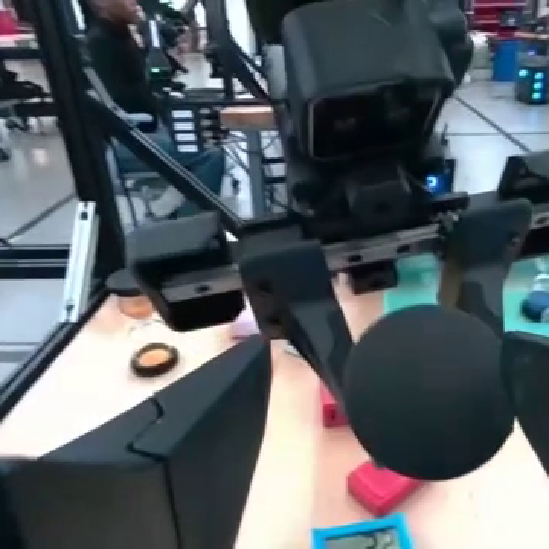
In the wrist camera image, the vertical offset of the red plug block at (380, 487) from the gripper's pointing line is 208 mm down.
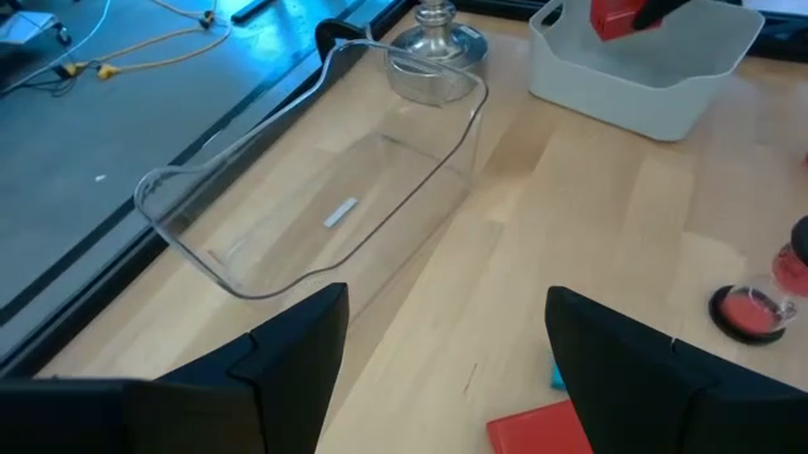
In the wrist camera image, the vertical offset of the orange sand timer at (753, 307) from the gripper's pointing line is 93 mm down.
